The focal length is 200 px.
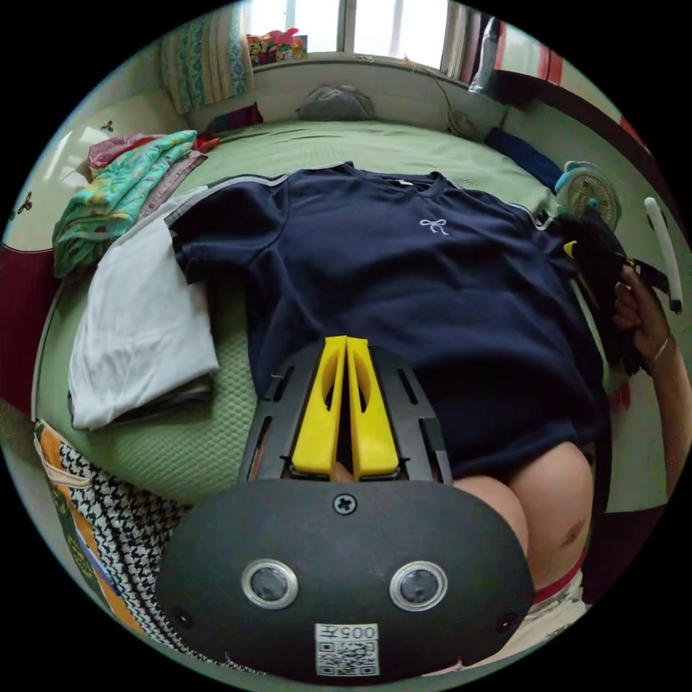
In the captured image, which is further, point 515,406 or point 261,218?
point 261,218

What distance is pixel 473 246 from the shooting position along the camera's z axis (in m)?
0.24

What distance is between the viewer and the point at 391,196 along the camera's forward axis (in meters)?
0.28

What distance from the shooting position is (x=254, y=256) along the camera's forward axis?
0.18 metres

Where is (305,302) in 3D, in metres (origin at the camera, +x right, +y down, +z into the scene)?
(-0.046, -0.052, 0.206)

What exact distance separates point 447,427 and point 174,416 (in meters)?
0.29

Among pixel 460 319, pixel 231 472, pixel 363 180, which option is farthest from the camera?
pixel 363 180

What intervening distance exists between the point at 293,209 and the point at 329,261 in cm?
12.0

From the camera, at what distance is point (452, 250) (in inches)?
9.47

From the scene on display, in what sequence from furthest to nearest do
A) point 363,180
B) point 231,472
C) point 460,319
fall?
1. point 363,180
2. point 460,319
3. point 231,472

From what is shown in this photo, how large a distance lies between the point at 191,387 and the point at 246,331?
3.20 inches

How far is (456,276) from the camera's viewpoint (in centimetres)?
23.1

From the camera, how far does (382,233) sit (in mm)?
245

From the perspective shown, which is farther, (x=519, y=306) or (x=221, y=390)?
(x=519, y=306)

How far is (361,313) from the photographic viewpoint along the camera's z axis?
20.6cm

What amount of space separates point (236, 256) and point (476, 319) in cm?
27.5

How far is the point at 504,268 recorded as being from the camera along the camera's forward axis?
0.779ft

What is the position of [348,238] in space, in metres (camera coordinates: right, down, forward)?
(-0.002, -0.145, 0.236)

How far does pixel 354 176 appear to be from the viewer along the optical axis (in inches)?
11.18

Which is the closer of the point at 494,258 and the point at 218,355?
the point at 218,355

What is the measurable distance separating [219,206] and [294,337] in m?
0.23

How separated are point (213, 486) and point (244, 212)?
34.3 cm

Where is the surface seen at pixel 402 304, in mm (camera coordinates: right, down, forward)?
(57, -52, 212)
